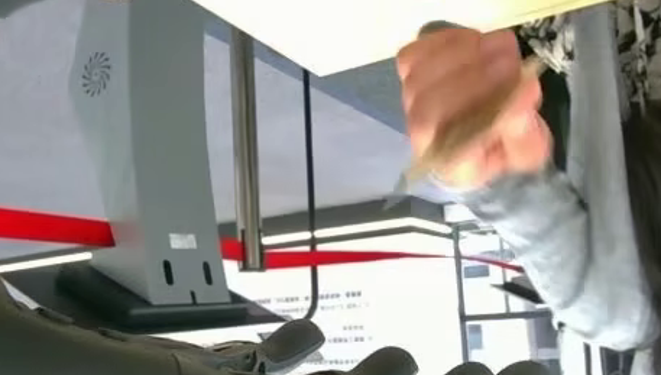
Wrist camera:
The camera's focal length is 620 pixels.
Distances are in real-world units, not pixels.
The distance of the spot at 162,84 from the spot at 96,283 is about 0.40 meters.
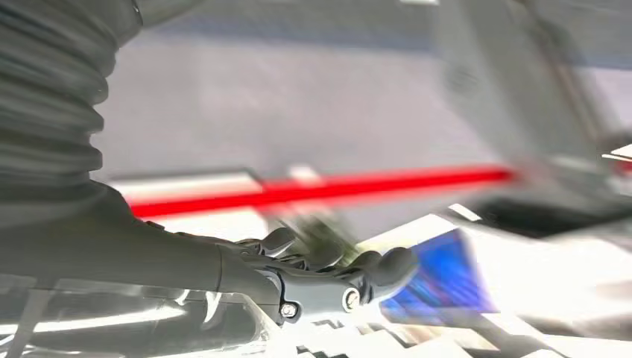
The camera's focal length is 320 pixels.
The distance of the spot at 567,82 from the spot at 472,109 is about 0.42 meters.
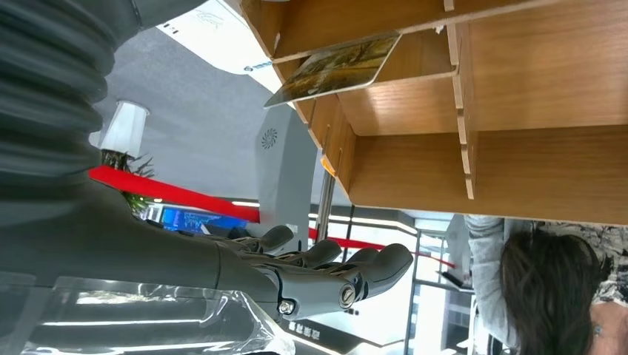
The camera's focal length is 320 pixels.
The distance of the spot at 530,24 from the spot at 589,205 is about 0.11 meters.
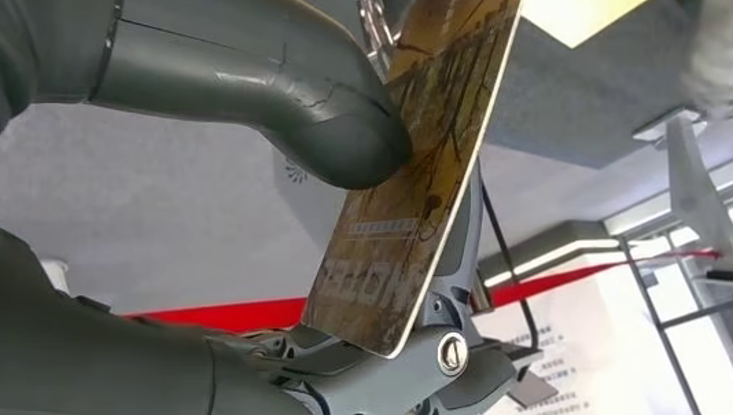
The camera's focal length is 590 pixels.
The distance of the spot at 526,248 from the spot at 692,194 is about 1.82 meters.
